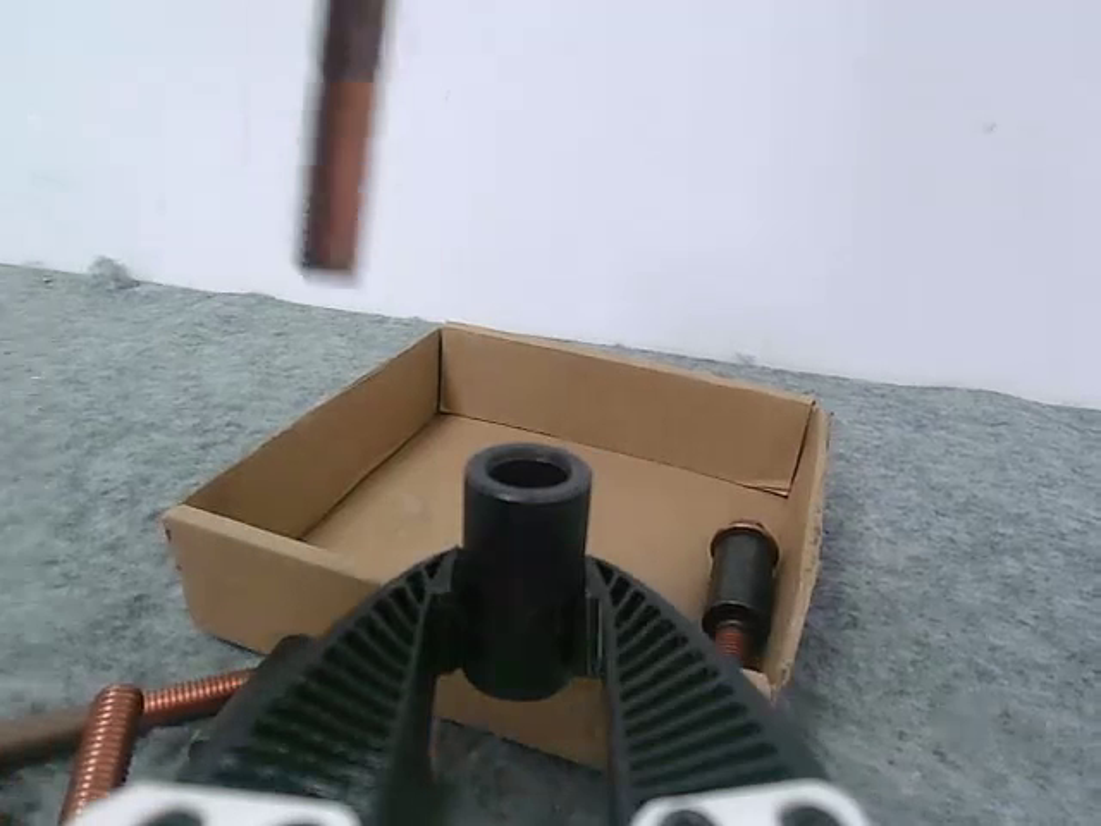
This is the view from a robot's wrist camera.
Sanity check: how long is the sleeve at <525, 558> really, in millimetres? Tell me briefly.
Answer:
The true length of the sleeve at <525, 558>, not its pixel size, is 38 mm.
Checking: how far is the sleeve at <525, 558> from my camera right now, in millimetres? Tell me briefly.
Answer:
Relative to the camera, the sleeve at <525, 558> sits at a depth of 107 mm.
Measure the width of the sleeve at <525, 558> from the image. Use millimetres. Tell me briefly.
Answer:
A grasp on the sleeve at <525, 558> requires a jaw opening of about 19 mm.
